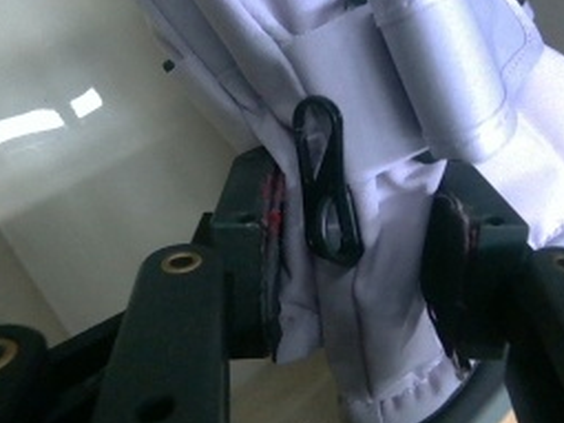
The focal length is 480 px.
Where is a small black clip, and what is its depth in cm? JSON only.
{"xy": [332, 235], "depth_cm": 8.9}
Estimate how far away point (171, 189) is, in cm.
16.7
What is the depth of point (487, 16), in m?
0.09
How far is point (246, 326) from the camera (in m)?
0.07
